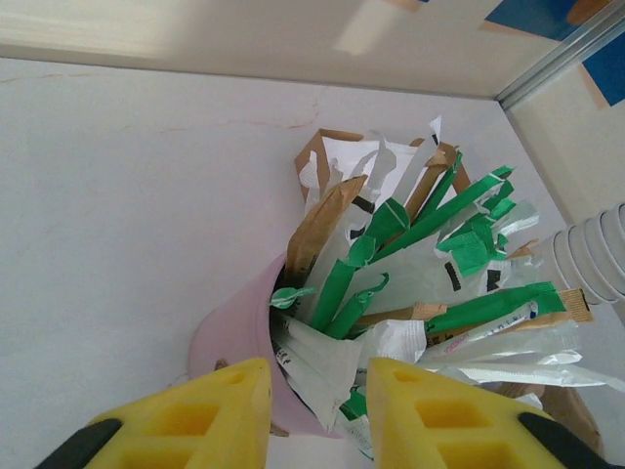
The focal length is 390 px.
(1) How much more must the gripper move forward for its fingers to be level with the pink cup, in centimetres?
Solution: 9.5 centimeters
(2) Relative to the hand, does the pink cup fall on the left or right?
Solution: Left
